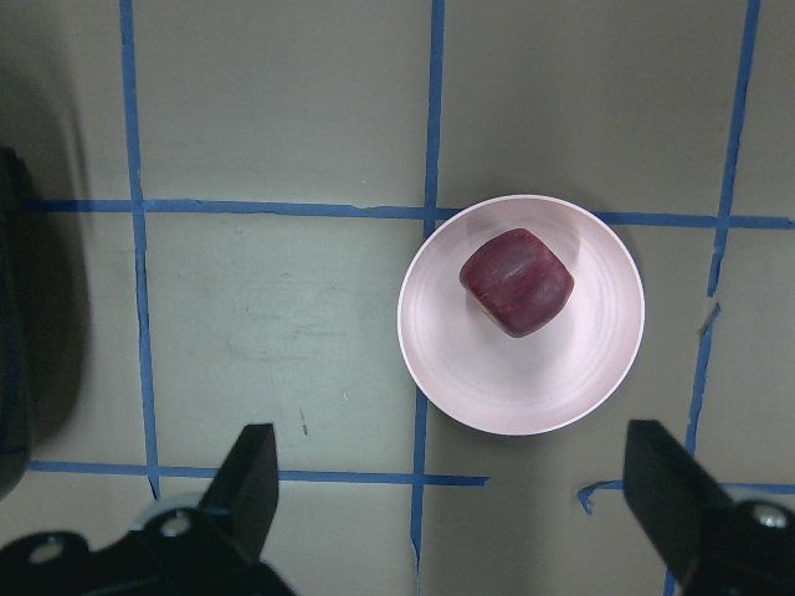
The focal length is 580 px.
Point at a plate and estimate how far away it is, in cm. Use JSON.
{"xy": [501, 384], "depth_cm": 49.8}
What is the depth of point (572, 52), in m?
0.448
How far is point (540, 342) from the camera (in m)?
0.492
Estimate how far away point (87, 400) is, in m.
0.509
